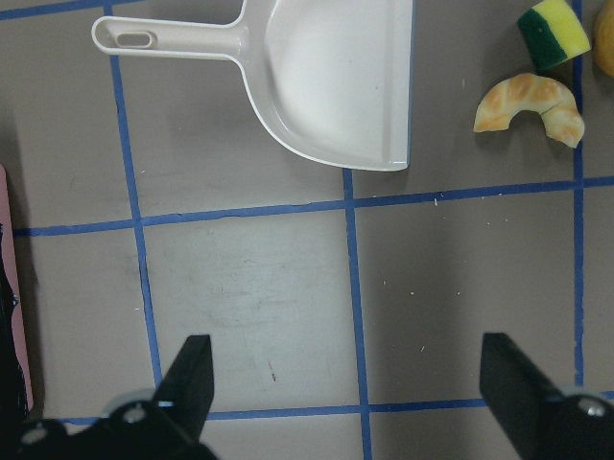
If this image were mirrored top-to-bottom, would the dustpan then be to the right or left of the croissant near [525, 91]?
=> left
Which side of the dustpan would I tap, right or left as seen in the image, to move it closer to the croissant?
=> left
